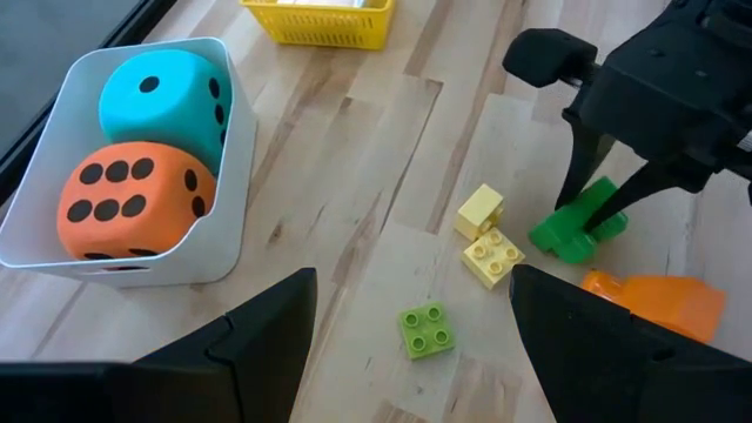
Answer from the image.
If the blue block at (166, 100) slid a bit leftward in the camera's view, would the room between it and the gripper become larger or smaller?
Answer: Larger
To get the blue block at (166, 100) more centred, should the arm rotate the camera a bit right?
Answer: No
